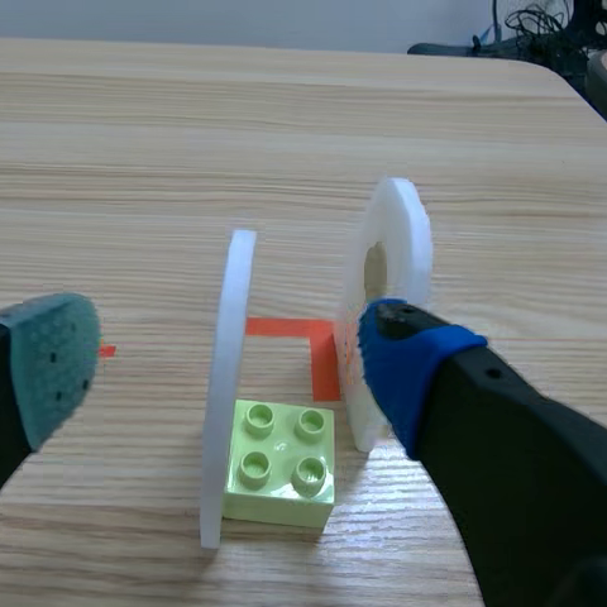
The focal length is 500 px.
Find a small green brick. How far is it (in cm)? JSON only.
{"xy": [281, 452], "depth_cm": 15.1}
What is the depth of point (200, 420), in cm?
18.2
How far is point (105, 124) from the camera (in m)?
0.327
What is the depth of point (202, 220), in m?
0.263
